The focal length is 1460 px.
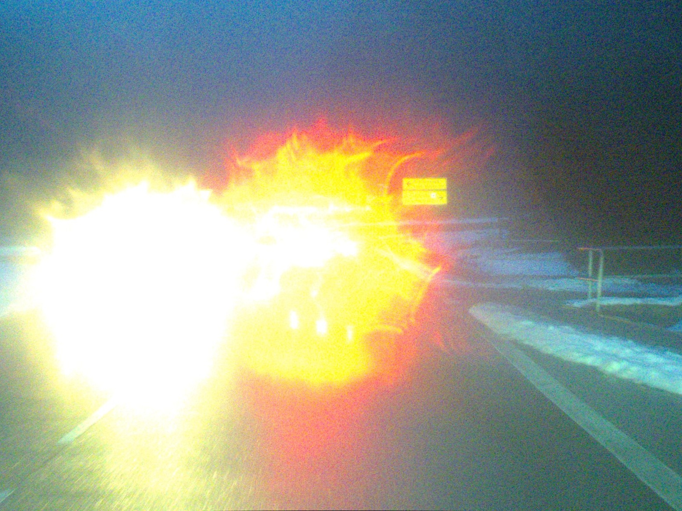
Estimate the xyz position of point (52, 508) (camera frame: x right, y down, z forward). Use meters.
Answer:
(-1.60, 1.39, 8.09)

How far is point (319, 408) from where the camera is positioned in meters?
12.6

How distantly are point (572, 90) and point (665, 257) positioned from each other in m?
5.18

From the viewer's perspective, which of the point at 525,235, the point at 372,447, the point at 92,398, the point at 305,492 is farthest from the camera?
the point at 525,235

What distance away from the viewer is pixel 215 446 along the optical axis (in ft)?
34.9

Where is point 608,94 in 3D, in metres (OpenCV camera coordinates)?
(6.57, -3.93, 35.92)

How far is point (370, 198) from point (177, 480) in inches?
2527

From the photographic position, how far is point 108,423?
11719mm

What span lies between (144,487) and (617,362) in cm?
802

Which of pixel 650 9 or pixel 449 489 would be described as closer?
pixel 449 489

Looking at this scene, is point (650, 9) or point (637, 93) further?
point (637, 93)

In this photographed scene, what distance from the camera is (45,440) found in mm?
10743

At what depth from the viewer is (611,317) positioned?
2234 centimetres

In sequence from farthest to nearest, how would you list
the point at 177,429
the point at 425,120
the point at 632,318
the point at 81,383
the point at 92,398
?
1. the point at 425,120
2. the point at 632,318
3. the point at 81,383
4. the point at 92,398
5. the point at 177,429

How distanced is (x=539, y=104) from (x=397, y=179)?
36.6m

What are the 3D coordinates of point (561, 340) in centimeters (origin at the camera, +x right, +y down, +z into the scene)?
(271, 104, 1801)

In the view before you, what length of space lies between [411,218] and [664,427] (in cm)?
6174

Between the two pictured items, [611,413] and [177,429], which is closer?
[177,429]

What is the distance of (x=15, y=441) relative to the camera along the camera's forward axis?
10.9m

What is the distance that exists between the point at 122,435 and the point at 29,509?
2861 millimetres

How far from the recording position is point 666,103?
35475 millimetres

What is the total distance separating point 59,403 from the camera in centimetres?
1308

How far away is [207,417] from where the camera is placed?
12.1 meters
